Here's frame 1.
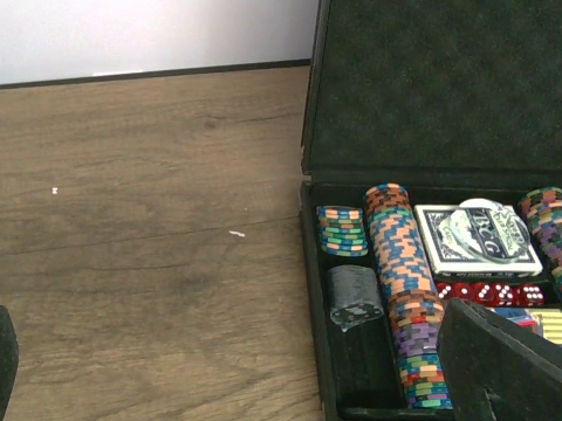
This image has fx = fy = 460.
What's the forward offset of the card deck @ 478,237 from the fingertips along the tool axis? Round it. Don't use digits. ten inches
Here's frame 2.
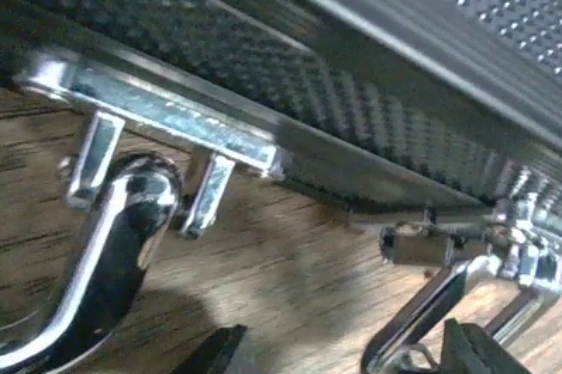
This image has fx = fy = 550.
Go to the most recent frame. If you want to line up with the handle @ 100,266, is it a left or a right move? left
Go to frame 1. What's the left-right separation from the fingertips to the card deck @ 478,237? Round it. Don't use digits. right: eight inches
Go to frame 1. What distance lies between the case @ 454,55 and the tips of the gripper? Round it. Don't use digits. fourteen inches
